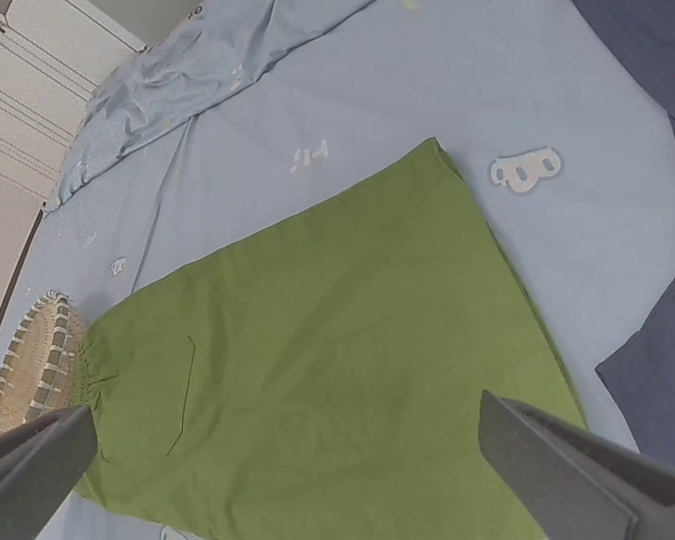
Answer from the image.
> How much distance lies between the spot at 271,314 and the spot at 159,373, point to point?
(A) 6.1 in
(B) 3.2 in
(A) 6.1 in
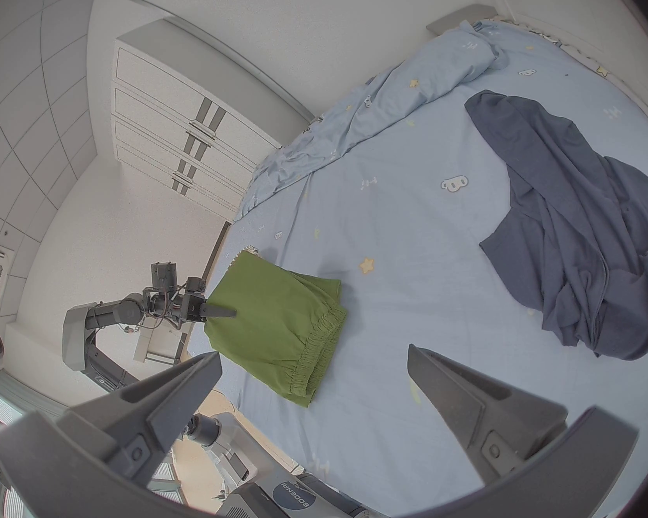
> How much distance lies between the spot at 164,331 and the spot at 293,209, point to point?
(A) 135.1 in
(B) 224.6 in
(A) 135.1 in
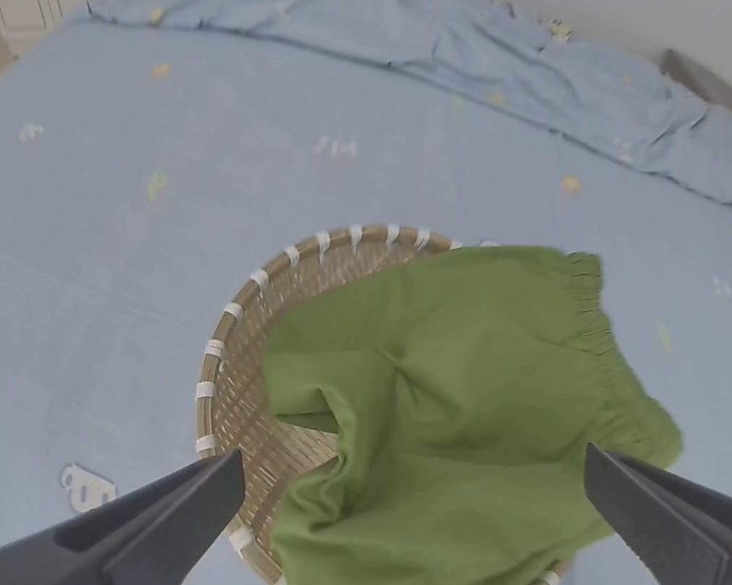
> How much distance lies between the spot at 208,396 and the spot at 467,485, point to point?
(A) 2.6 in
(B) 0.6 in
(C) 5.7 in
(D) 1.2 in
(C) 5.7 in
